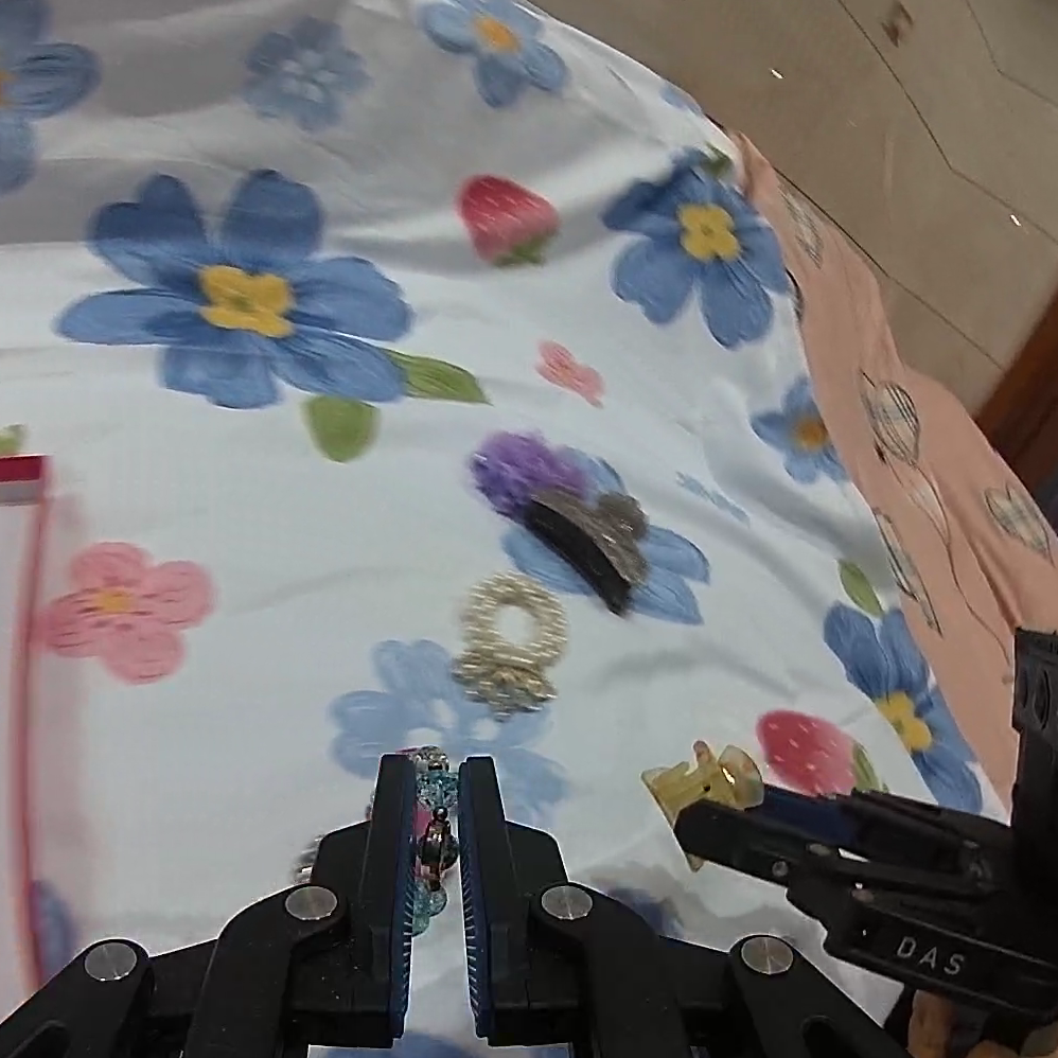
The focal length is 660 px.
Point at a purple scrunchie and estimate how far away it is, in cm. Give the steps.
Position in the image: (513, 465)
Endpoints: (476, 487), (568, 457)
Size in the image = √((568 − 476)² + (487 − 457)²) = 97 px
True size ≈ 6.7 cm
Depth = focal length × true size ÷ size in the image = 660 × 6.7 ÷ 97 = 45.6 cm
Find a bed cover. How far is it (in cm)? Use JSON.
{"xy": [236, 235], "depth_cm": 45.9}
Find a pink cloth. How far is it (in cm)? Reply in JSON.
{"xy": [979, 561], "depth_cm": 85.1}
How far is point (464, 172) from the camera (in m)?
0.528
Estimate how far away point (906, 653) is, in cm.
54.5
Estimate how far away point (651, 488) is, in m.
0.510
